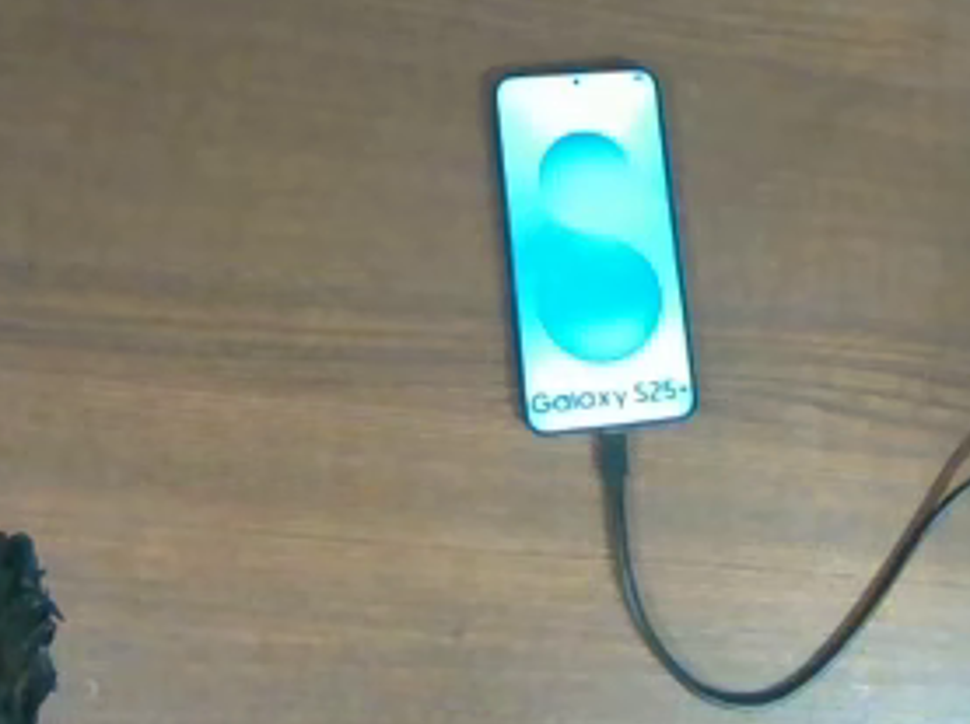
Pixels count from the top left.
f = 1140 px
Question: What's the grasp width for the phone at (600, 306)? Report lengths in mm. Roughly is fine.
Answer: About 75 mm

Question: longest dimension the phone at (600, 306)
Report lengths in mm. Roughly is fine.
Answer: About 160 mm

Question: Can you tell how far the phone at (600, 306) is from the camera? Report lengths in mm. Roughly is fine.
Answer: About 496 mm

